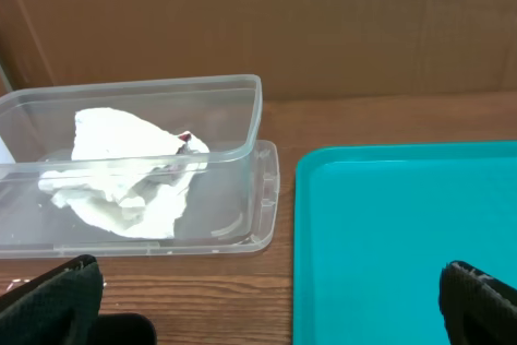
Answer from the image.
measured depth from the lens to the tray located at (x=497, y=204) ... 34.8 centimeters
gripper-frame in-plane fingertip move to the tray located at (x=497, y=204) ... right: 22.3 centimeters, down: 12.9 centimeters
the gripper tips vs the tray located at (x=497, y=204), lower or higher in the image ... lower
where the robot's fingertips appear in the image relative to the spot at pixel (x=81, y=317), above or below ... above
